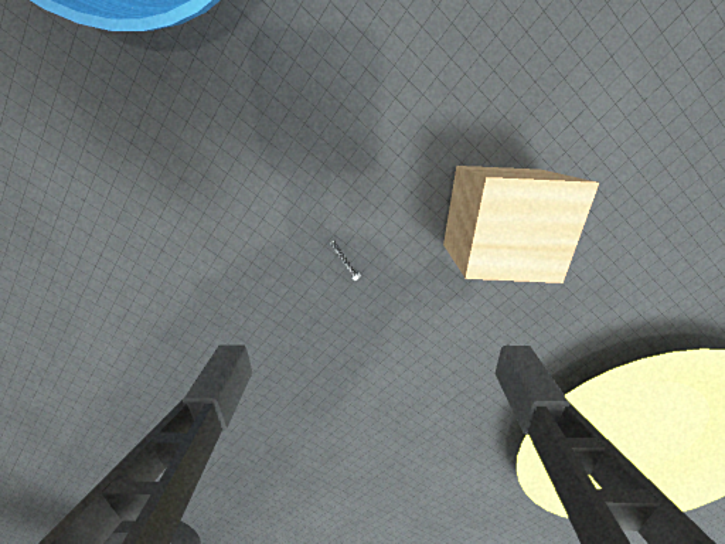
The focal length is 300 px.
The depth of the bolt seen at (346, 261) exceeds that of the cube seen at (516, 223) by 4.8 centimetres.
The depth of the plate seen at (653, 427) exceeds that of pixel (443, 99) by 7.8 centimetres.
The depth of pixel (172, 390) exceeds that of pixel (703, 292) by 4.0 centimetres.
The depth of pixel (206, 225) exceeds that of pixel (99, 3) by 5.6 centimetres.
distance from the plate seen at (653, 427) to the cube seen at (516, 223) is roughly 21.4 centimetres
